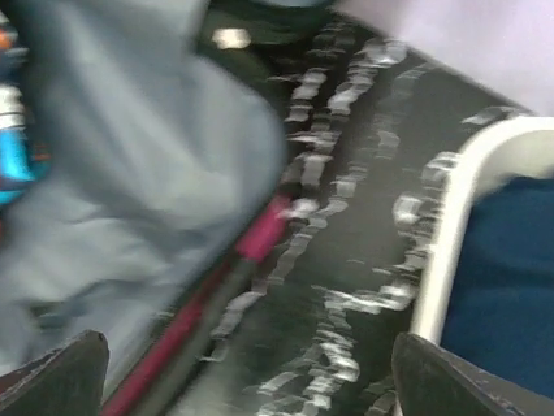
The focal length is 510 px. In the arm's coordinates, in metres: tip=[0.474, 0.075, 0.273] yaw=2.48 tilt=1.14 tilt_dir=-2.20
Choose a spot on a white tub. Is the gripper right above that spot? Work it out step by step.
White tub: pixel (524, 146)
Spot straight below the gripper: (272, 393)
Offset right in the image: about 0.188 m
Offset up in the image: about 0.169 m
Image right, in the arm's axes = (cos(yaw), sin(yaw)) = (cos(2.48), sin(2.48)) = (-0.789, 0.614)
Image up, in the arm's axes = (-sin(yaw), cos(yaw)) = (-0.614, -0.789)
Move = offset right * image right + offset up * image up = 0.188 * (-0.789, 0.614) + 0.169 * (-0.614, -0.789) = (-0.252, -0.018) m
Goal = tip + move = (0.474, 0.075) + (-0.252, -0.018) = (0.222, 0.057) m
Length of the move = sqrt((-0.252)^2 + (-0.018)^2) = 0.253 m
Lined up (within 0.02 m)? 0.253 >= 0.02, so no
